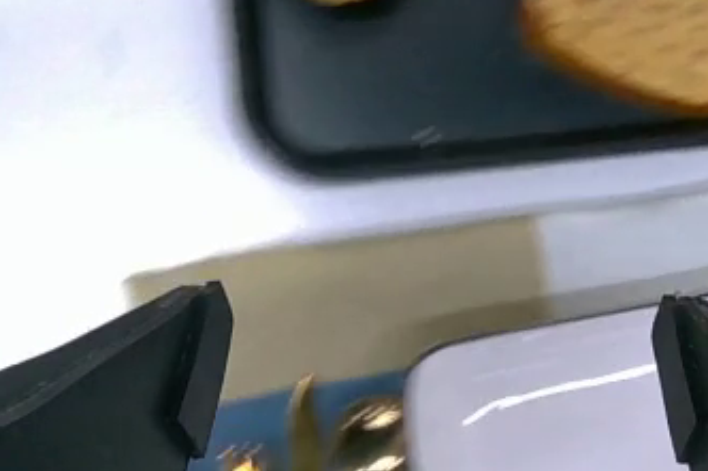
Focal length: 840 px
Decreasing the gripper's distance from the bread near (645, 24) requires a lateral move to the right.
In the image, the sideways direction away from the black tray near (408, 82) for the gripper is right.
